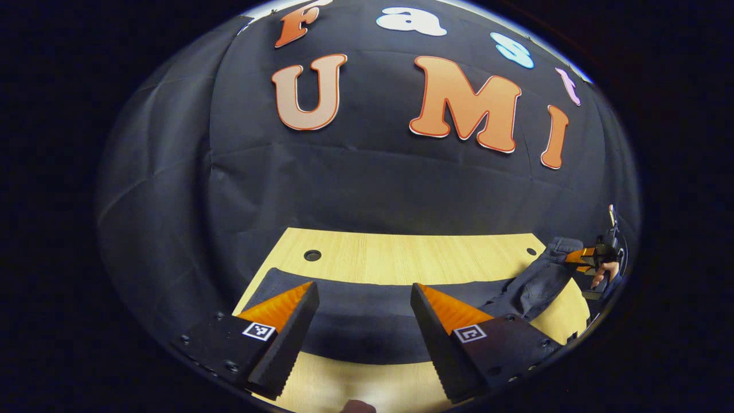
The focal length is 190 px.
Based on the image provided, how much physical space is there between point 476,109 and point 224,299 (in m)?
1.309

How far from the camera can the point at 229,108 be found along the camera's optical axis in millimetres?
440

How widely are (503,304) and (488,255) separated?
0.831 feet

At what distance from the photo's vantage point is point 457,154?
0.483 m

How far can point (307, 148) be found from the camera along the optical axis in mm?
546

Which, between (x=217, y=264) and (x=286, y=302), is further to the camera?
(x=217, y=264)

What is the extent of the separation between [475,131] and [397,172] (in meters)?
0.291

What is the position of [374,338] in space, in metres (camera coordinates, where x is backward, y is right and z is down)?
(-0.296, 0.017, 0.302)

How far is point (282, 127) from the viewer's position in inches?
20.19

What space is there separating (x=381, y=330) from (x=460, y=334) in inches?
13.17

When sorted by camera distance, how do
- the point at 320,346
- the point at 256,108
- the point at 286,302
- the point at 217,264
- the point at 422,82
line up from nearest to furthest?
the point at 286,302
the point at 320,346
the point at 422,82
the point at 256,108
the point at 217,264

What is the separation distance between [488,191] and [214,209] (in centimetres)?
108.0

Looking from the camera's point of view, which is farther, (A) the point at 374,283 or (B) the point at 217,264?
(B) the point at 217,264

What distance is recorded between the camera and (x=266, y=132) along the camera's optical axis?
0.522 metres

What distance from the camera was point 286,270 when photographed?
1.578 feet

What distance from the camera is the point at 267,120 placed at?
49.7 centimetres

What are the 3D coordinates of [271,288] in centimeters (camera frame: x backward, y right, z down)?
(-39.5, -24.8, 23.1)

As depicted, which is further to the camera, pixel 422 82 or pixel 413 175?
pixel 413 175

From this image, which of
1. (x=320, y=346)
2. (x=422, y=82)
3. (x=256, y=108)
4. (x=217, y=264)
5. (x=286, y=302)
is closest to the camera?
(x=286, y=302)

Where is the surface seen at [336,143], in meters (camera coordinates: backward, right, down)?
(-0.522, -0.091, -0.237)

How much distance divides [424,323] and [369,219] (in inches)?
22.22

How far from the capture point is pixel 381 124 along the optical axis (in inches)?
18.53

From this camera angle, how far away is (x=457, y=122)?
422 mm
